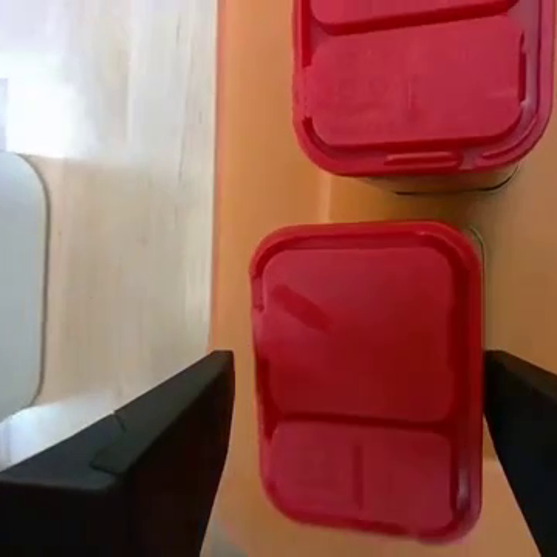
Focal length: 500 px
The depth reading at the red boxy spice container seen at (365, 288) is 9.7 cm.
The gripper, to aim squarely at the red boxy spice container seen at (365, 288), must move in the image up.
